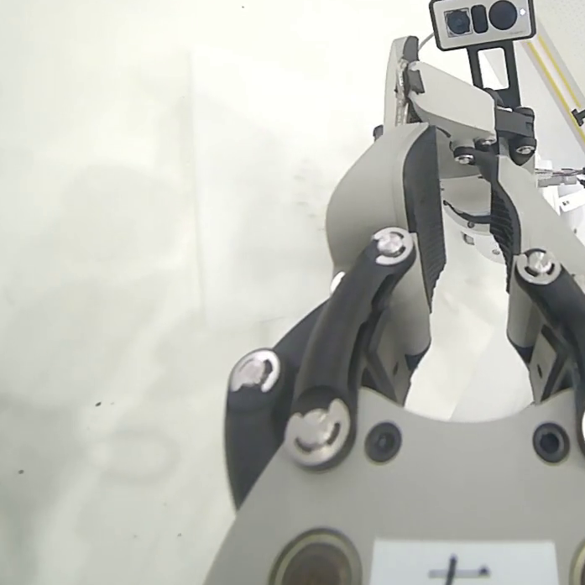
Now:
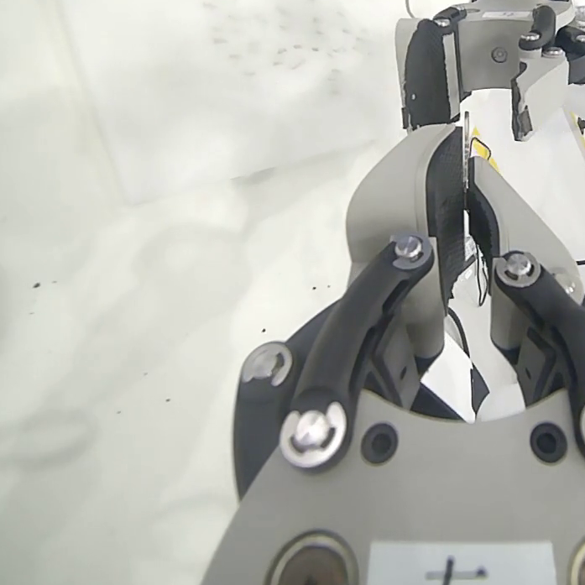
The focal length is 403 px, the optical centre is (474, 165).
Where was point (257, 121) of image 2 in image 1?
[303, 272]
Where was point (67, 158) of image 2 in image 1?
[148, 298]
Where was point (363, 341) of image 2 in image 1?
on the gripper
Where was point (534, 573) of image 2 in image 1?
on the gripper
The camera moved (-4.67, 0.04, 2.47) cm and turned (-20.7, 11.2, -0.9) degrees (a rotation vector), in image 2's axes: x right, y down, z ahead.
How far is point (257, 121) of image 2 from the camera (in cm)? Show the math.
Same point in image 1: (303, 272)
Lens distortion: small
With the camera's turn undone = (303, 272) rotated by (20.7, -11.2, 0.9) degrees = (206, 123)
Parallax in x = 206 - 257 = -51 px
Pixels from centre = 206 - 474 = -268 px
Depth = (focal length * move right - pixels from centre * move ahead) / parallax = (403 * (-4.67) - (-268) * 2.47) / (-51) = (-1882.01 - (-661.96)) / (-51) = -1220.05 / (-51) = 23.9 cm
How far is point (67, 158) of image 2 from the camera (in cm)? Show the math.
Same point in image 1: (148, 298)
Lens distortion: too large to triangulate
Estimated depth ~ 16.3 cm
